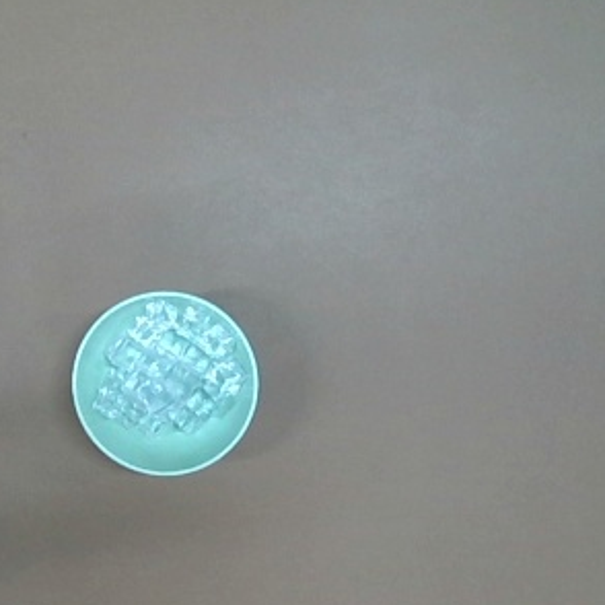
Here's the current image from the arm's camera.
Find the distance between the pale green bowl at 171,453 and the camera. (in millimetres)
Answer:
Roughly 598 millimetres from the viewpoint.
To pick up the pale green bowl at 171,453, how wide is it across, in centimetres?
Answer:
13.3 centimetres wide.
